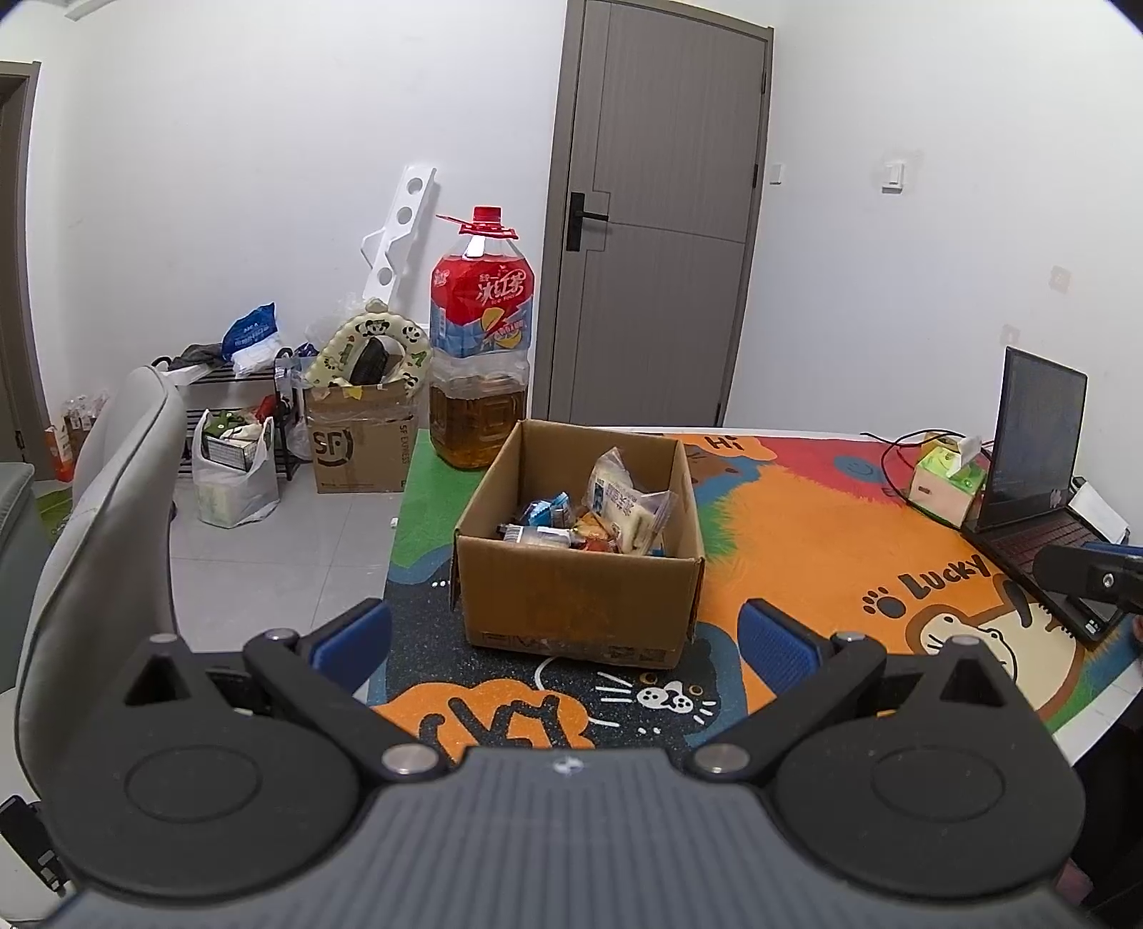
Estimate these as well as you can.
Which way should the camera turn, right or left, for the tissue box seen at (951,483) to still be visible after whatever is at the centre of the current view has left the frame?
Right.
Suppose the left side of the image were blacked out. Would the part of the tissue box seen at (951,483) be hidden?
No.
